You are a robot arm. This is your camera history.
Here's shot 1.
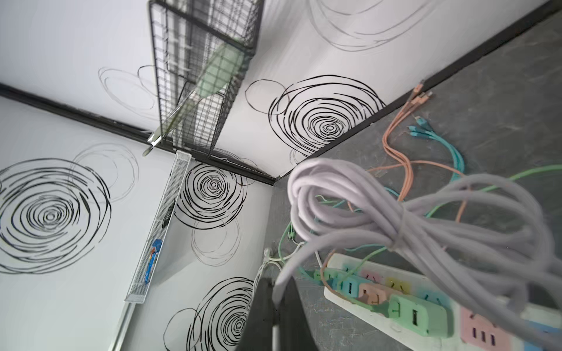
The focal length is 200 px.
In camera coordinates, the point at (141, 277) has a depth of 0.58m.
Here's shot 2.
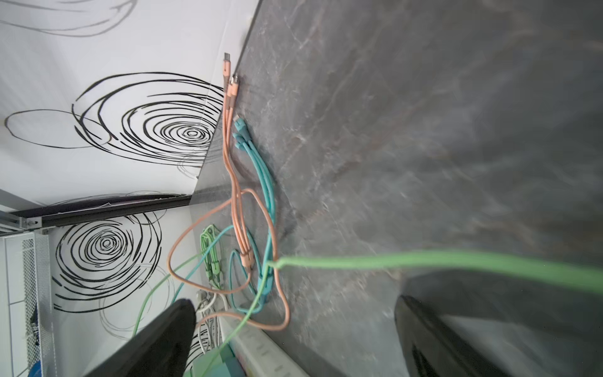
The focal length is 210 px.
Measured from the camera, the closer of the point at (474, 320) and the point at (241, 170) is the point at (474, 320).
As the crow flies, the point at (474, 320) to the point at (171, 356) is 0.11m.
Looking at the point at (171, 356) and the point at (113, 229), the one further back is the point at (113, 229).
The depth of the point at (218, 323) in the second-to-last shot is 0.71m.
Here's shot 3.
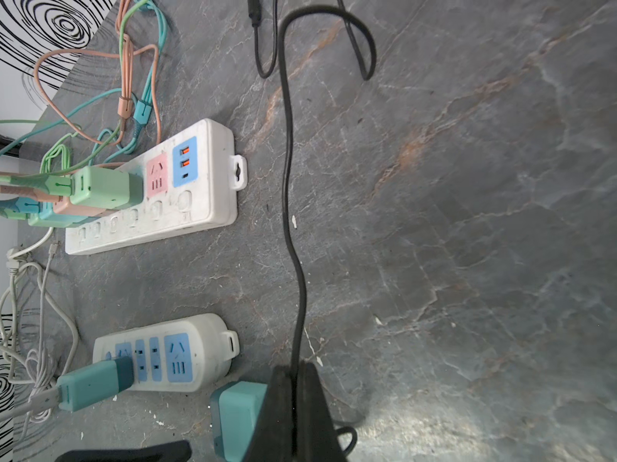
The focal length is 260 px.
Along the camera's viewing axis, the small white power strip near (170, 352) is 0.20m out.
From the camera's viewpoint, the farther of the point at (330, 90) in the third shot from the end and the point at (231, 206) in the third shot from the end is the point at (231, 206) in the third shot from the end.
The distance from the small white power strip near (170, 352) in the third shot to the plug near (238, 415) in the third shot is 0.08m.
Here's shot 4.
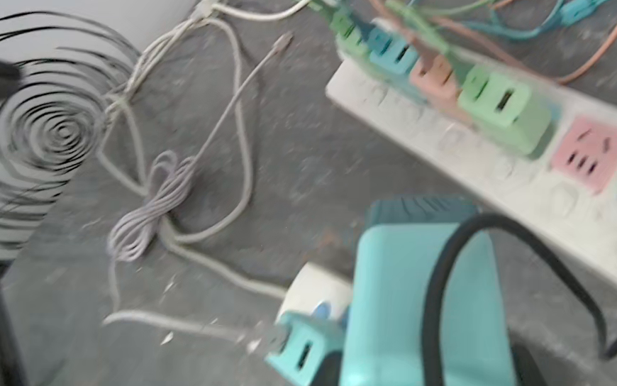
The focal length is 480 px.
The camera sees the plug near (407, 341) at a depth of 0.08m.
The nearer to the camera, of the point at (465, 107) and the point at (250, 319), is the point at (465, 107).
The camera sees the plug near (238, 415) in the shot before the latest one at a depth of 0.17m.
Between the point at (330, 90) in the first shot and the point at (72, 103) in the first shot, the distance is 0.85m.
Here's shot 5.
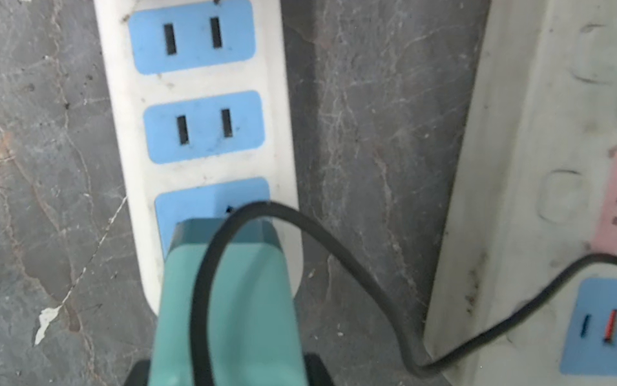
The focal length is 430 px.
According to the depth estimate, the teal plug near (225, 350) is 0.07m from the camera.
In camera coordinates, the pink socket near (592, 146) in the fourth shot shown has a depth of 0.23m.
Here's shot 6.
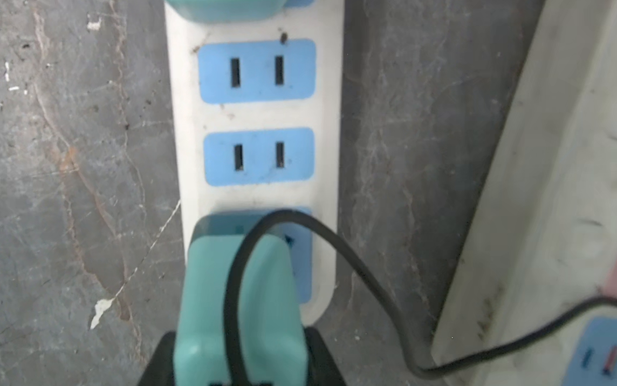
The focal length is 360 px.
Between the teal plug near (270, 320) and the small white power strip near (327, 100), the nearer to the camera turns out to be the teal plug.
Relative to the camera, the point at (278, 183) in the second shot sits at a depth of 0.18m.
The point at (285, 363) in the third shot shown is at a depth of 0.18m.
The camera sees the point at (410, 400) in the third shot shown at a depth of 0.14m.
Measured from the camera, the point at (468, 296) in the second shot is 0.08m away.
